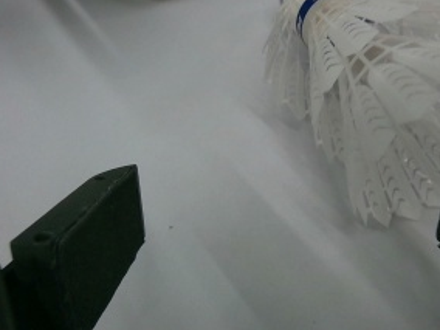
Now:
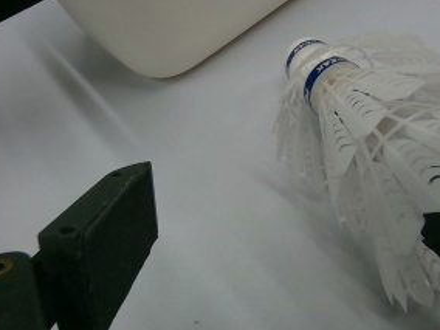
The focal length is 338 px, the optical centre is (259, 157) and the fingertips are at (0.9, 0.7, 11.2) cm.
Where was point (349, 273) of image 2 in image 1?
[319, 193]
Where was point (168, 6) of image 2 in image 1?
out of view
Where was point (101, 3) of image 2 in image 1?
out of view
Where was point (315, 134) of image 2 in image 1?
[301, 65]
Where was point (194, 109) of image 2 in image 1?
[183, 30]
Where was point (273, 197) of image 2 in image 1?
[255, 123]
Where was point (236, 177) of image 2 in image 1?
[220, 101]
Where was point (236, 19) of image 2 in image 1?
out of view
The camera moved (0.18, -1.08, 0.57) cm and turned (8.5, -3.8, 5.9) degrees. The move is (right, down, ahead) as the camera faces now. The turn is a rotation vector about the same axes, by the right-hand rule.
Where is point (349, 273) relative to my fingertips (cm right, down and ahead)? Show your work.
Same point in image 1: (319, 193)
Lens distortion: small
Without the rotation = (319, 193) rotated by (-8.5, 3.8, -5.9) degrees = (351, 238)
Disparity in y = 238 - 273 = -35 px
Pixels from centre = 238 - 157 = 81 px
Depth = (focal length * move down - pixels from centre * move ahead) / disparity = (338 * (-1.08) - 81 * 0.57) / (-35) = (-365.04 - 46.17) / (-35) = -411.21 / (-35) = 11.7 cm
Right of the camera = (x - centre x) * depth / focal length = (349 - 259) * 11.7 / 338 = 3.1 cm
Down from the camera = (y - centre y) * depth / focal length = (273 - 157) * 11.7 / 338 = 4.0 cm
Offset = (right, down, depth) - fingertips = (3.1, 4.0, 11.7) - (0.9, 0.7, 11.2) = (2.2, 3.3, 0.5) cm
Between the fingers? no
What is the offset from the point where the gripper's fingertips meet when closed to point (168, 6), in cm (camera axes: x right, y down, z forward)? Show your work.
Same point in image 1: out of view, so can't triangulate
Depth: about 17.8 cm
Right of the camera = (x - centre x) * depth / focal length = (168 - 259) * 17.8 / 338 = -4.8 cm
Down from the camera = (y - centre y) * depth / focal length = (6 - 157) * 17.8 / 338 = -8.0 cm
Offset = (right, down, depth) - fingertips = (-4.8, -8.0, 17.8) - (0.9, 0.7, 11.2) = (-5.7, -8.7, 6.6) cm
Between the fingers? no
